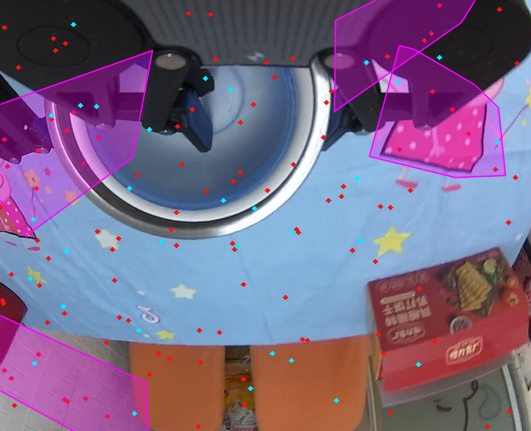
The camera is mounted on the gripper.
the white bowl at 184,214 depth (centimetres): 13.7
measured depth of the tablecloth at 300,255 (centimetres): 34.2
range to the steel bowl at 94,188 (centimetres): 13.3
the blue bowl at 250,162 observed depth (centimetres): 13.9
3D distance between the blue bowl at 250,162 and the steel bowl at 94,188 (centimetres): 8.4
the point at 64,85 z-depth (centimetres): 5.9
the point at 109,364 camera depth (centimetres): 92.1
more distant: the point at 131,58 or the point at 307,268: point at 307,268
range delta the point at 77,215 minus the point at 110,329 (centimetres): -19.4
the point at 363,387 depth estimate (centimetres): 73.5
